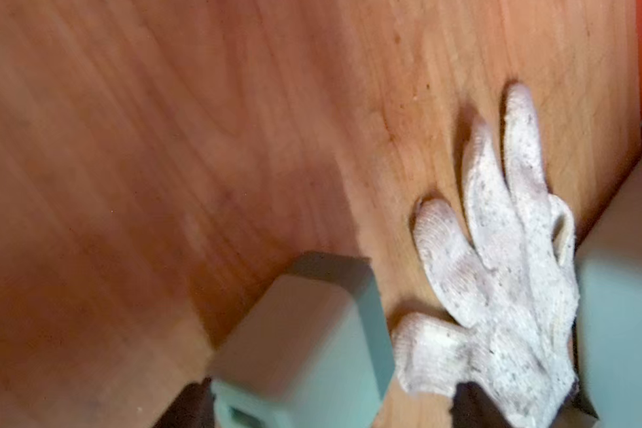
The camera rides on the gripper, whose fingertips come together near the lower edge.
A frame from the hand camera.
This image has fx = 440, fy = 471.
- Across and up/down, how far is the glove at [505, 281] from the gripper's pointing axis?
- 86mm right; 58mm down.
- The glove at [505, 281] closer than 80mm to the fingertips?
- No.
